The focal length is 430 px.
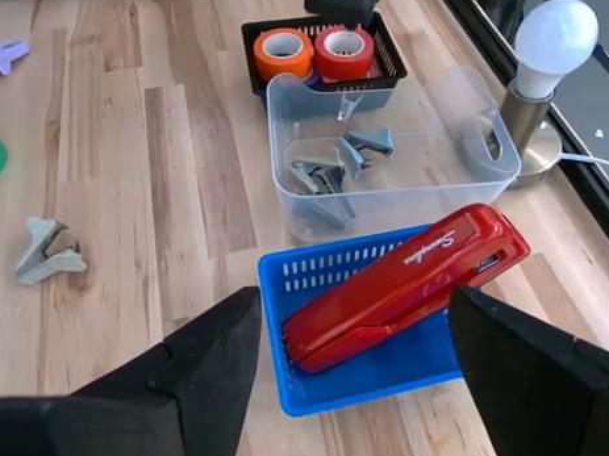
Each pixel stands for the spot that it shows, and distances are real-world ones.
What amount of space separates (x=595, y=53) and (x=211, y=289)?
214.6 centimetres

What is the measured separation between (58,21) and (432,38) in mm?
476

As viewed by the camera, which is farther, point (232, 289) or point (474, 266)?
point (232, 289)

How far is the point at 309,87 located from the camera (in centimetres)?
40.9

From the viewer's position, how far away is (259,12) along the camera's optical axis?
1.847 ft

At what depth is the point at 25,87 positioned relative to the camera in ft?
1.607

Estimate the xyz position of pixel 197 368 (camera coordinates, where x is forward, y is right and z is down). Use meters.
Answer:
(0.066, -0.016, 0.021)

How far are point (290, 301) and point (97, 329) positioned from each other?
0.509ft

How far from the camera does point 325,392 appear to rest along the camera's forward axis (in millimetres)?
310

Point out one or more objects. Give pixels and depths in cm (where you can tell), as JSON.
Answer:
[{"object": "white bulb", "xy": [550, 58], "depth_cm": 32.3}, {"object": "clear bin", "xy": [301, 201]}, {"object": "red stapler", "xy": [404, 288], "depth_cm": 25.8}, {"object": "blue tray", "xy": [286, 373], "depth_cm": 27.7}]

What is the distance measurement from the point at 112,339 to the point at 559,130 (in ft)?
1.523

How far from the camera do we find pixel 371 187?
419 millimetres

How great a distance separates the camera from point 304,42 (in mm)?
451

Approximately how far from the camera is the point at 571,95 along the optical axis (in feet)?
5.509

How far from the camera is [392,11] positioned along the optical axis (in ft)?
1.856

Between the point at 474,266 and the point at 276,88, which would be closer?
the point at 474,266

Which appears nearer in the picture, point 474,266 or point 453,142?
point 474,266

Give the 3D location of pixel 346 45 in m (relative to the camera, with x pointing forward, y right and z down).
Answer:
(0.463, 0.046, -0.199)
